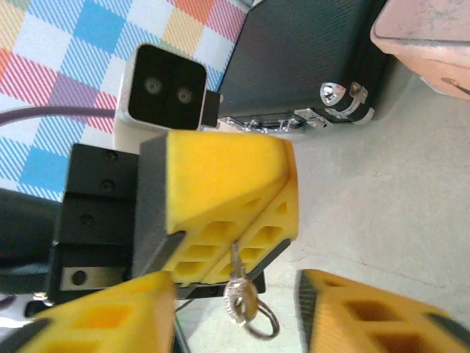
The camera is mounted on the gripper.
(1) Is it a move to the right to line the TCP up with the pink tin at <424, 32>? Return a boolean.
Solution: true
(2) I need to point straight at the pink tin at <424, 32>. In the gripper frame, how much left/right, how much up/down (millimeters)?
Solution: Go 113 mm right and 75 mm up.
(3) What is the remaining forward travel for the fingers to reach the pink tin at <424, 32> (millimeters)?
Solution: About 124 mm, forward only.
